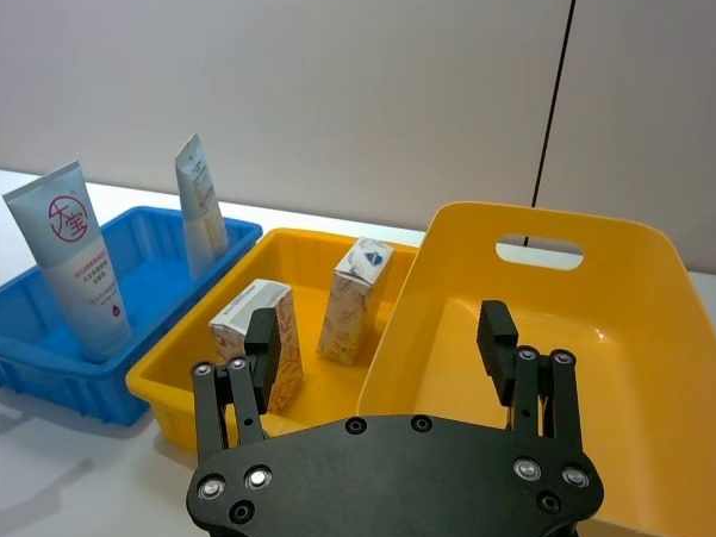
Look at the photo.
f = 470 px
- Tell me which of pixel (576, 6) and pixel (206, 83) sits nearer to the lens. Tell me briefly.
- Pixel (576, 6) is the nearer one.
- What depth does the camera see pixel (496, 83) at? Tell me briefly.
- Estimated at 524 millimetres.
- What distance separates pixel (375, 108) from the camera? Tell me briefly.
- About 595 millimetres.
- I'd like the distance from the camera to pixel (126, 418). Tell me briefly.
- I'd say 380 millimetres.
